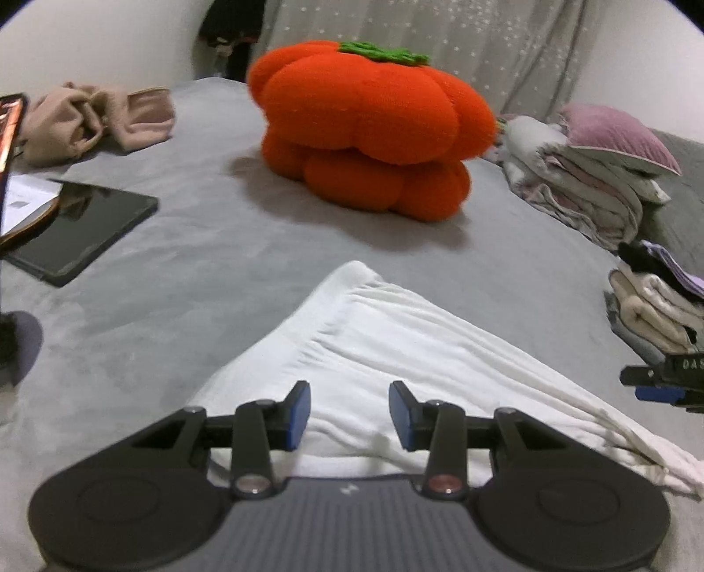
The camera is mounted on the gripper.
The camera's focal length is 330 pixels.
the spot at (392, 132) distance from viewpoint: 0.328 metres
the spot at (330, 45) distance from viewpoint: 0.366 metres
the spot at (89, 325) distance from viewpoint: 0.190 metres
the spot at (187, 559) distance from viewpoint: 0.035 metres
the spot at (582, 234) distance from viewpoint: 0.892 metres
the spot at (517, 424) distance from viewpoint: 0.084 metres
